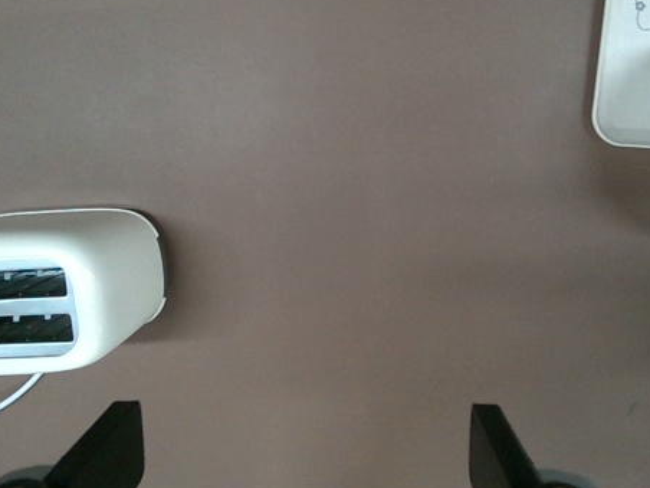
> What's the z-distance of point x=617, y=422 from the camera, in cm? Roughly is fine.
65 centimetres
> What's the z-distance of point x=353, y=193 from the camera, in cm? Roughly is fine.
62 centimetres
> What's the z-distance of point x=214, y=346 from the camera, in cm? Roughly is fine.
66 centimetres
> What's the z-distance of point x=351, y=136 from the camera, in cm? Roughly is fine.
61 centimetres
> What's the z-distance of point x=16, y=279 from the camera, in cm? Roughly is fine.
56 centimetres
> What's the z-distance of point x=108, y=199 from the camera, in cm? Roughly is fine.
64 centimetres
